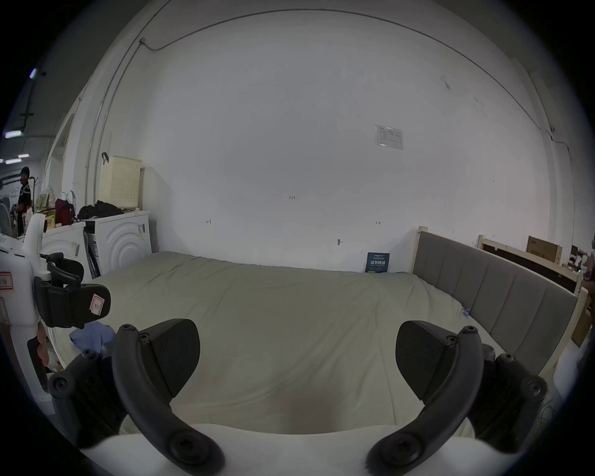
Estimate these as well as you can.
From the camera's viewpoint, the closer of the spot at column 387, row 290 and the spot at column 172, row 131 is the spot at column 387, row 290.
From where the picture was taken, the spot at column 164, row 244 is about 52 inches away.
The camera is separated from the spot at column 170, row 271 by 34 inches.
The camera sees the spot at column 298, row 238 at a depth of 48 inches.
